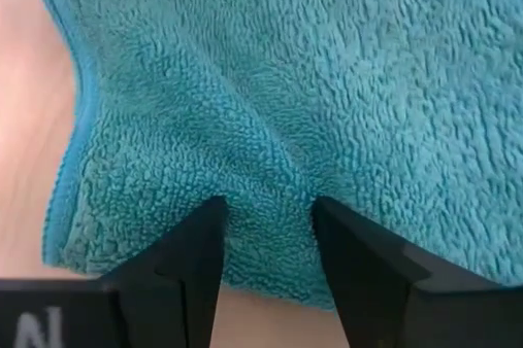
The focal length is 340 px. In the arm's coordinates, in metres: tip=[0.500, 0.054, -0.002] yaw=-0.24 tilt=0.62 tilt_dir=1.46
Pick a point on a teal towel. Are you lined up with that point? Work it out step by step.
Teal towel: at (268, 200)
Spot straight below the gripper: (266, 220)
Gap right in the picture ≈ 0.000 m
Gap up in the picture ≈ 0.007 m
Picture right, in the arm's axes = (cos(yaw), sin(yaw)) = (cos(-0.24), sin(-0.24)) = (0.971, -0.238)
Picture up, in the arm's axes = (-sin(yaw), cos(yaw)) = (0.238, 0.971)
Move = gap right × picture right + gap up × picture up = 0.000 × (0.971, -0.238) + 0.007 × (0.238, 0.971) = (0.002, 0.007) m
Target = tip + move = (0.500, 0.054) + (0.002, 0.007) = (0.502, 0.061) m
Distance to move = √(0.002² + 0.007²) = 0.007 m
Lined up (within 0.02 m)? 0.007 < 0.02, so yes
